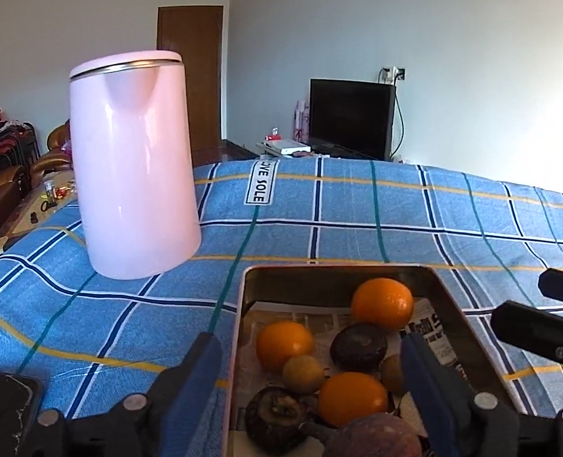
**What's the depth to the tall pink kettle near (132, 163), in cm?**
Depth: 26.3 cm.

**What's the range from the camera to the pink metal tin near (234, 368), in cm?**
Maybe 15.2 cm.

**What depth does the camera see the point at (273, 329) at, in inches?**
Around 7.7 in.

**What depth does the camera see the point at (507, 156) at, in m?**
Depth: 1.134 m.

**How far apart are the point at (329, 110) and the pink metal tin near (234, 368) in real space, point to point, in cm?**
Close to 201.9 cm.

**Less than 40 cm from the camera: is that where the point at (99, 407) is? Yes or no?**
Yes

